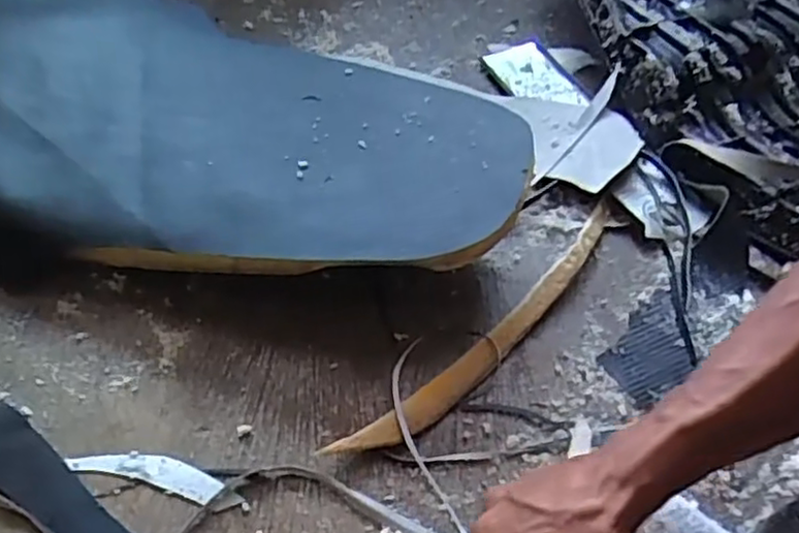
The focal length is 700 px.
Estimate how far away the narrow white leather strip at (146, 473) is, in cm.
52.6
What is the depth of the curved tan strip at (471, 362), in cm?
58.1
